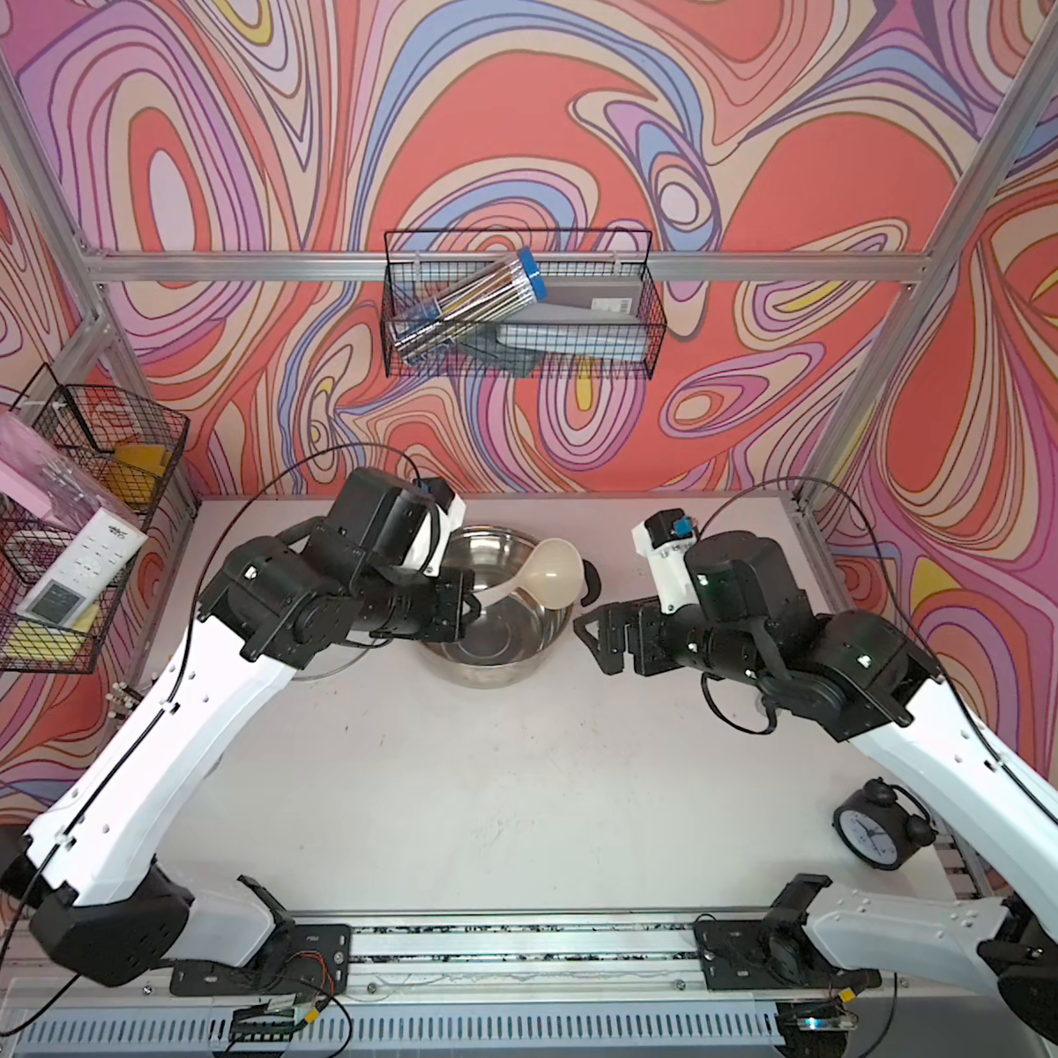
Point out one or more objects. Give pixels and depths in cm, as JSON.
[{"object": "grey white box in basket", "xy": [601, 315], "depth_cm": 90.1}, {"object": "tube of straws blue cap", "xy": [510, 286], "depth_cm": 78.9}, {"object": "white remote control", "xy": [91, 553], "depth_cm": 69.2}, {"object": "pink box in basket", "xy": [37, 467], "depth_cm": 72.9}, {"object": "yellow object in basket", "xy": [135, 469], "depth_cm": 79.3}]
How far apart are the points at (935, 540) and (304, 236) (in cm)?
99.4
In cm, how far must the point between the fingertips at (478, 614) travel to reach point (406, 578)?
14.0
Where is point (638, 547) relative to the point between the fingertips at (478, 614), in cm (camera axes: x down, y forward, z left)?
-6.7, -3.7, -15.3
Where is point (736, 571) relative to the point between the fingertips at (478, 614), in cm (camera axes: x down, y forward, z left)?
-4.7, -17.9, -18.8
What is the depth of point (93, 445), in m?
0.902
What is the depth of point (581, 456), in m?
1.210
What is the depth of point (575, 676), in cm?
98.7
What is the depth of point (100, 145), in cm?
80.9
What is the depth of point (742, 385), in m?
1.096
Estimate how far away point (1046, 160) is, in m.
0.751
